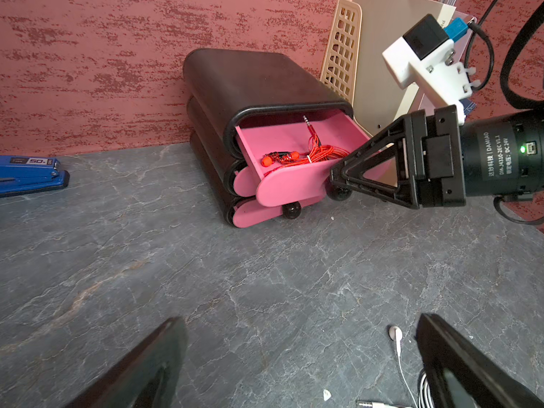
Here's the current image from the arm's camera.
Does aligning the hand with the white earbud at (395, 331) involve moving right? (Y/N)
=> Y
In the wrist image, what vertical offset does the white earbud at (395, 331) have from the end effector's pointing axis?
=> 20.1 cm down
